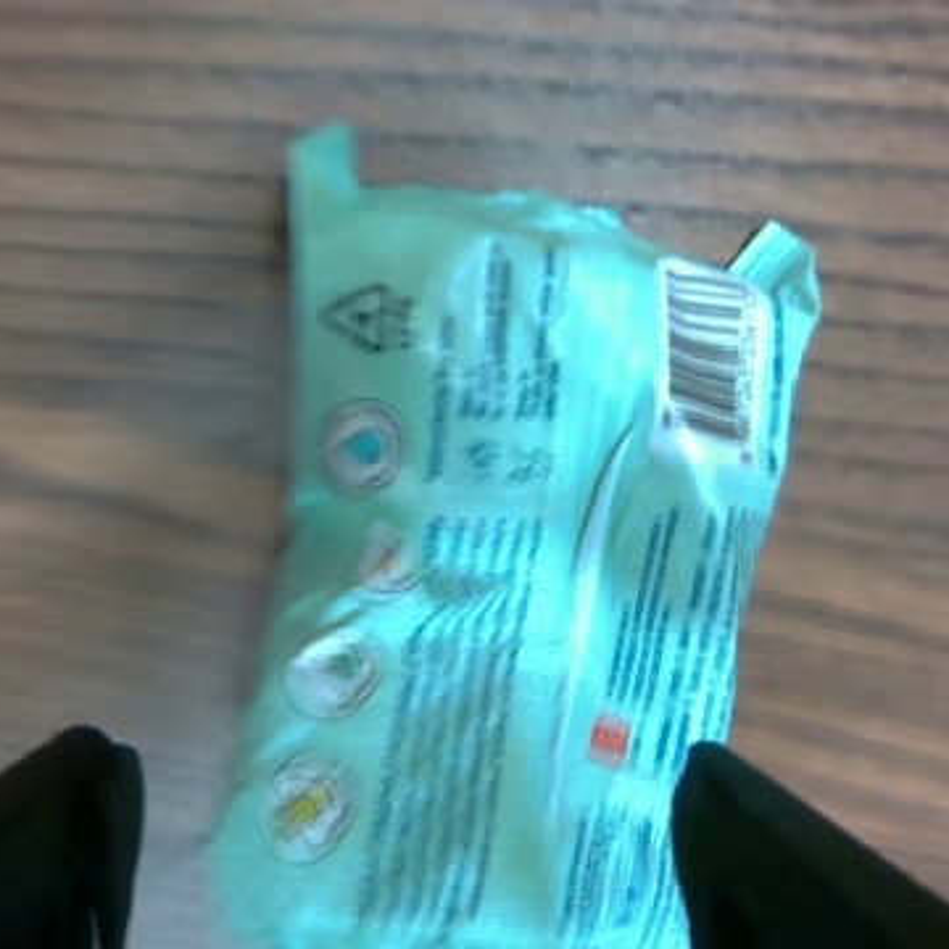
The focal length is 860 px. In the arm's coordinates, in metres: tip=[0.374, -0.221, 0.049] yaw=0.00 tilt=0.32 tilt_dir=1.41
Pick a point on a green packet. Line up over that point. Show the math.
Green packet: at (549, 370)
Spot straight below the gripper: (387, 693)
Offset right in the picture ≈ 0.021 m
Offset up in the picture ≈ 0.045 m
Picture right, in the arm's axes = (cos(yaw), sin(yaw)) = (cos(0.00), sin(0.00)) = (1.000, 0.000)
Picture up, in the arm's axes = (-sin(yaw), cos(yaw)) = (0.000, 1.000)
Move = offset right · picture right + offset up · picture up = 0.021 · (1.000, 0.000) + 0.045 · (0.000, 1.000) = (0.021, 0.045) m
New position = tip + move = (0.374, -0.221) + (0.021, 0.045) = (0.395, -0.176) m
Length of the move = √(0.021² + 0.045²) = 0.050 m
Lined up already (within 0.02 m)? 0.050 ≥ 0.02, so no
